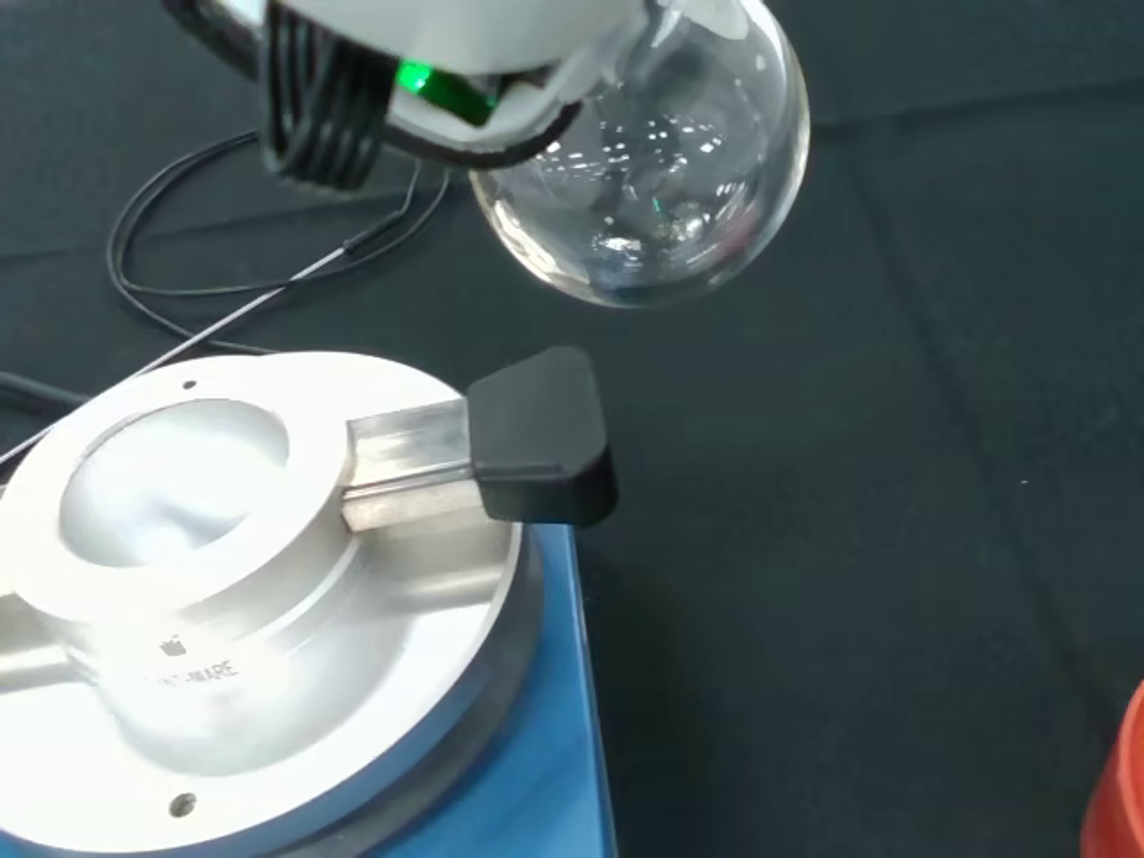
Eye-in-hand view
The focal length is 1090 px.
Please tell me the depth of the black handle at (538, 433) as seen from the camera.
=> About 23.8 centimetres
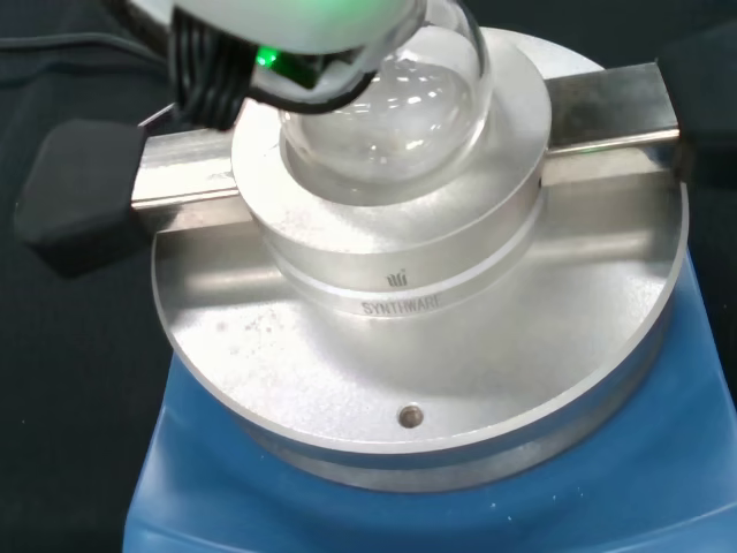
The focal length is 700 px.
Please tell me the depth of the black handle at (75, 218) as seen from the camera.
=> About 17.5 centimetres
